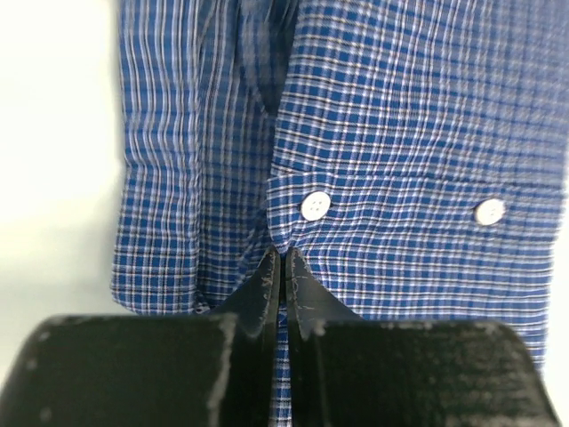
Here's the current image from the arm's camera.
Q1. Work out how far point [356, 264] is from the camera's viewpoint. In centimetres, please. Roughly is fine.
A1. 17 centimetres.

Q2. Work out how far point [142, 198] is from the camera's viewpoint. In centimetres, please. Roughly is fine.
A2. 16 centimetres.

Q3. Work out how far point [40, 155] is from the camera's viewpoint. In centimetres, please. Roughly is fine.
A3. 15 centimetres.

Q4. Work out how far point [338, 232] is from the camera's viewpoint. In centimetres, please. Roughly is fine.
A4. 16 centimetres.

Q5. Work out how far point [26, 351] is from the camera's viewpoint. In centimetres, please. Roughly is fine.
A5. 3 centimetres.

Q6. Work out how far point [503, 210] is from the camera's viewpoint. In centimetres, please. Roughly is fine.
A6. 17 centimetres.

